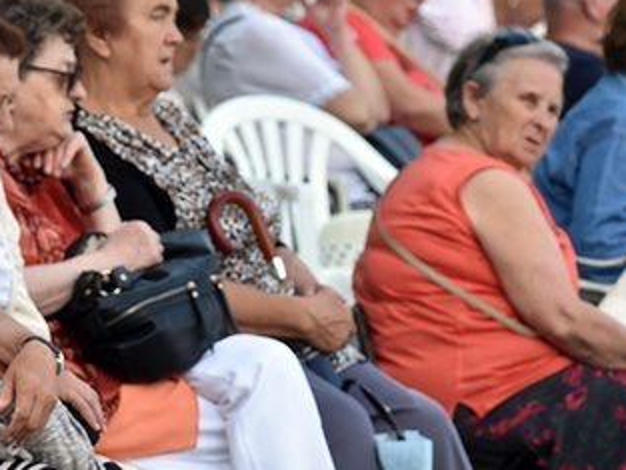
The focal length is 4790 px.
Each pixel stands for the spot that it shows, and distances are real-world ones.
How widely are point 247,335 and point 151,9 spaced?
1107mm

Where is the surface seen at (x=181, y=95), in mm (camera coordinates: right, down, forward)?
(-432, -458, 15694)

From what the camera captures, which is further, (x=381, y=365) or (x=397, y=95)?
(x=397, y=95)

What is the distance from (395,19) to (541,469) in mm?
5187

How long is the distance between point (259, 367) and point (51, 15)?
910mm

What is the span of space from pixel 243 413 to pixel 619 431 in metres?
1.81

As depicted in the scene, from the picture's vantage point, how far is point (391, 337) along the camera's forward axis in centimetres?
1249

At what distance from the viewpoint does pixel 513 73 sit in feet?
40.2

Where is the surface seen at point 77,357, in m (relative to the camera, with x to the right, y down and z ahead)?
(-0.52, 0.27, 10.55)

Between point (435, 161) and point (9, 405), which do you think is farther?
point (435, 161)

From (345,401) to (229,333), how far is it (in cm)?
40

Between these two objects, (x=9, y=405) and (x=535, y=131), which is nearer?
(x=9, y=405)

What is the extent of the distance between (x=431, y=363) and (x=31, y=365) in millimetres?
3091

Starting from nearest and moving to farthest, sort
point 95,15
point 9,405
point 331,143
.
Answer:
point 9,405, point 95,15, point 331,143

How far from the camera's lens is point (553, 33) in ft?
55.1

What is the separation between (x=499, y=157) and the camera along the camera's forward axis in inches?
488

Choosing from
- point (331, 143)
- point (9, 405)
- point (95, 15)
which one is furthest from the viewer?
point (331, 143)

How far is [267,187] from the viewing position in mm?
14275

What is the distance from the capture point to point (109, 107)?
38.8ft

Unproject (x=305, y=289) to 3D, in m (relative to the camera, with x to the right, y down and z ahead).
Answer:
(-0.02, 0.14, 12.20)

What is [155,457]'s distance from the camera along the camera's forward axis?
10.5m

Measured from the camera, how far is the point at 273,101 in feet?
48.4

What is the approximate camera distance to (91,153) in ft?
36.5
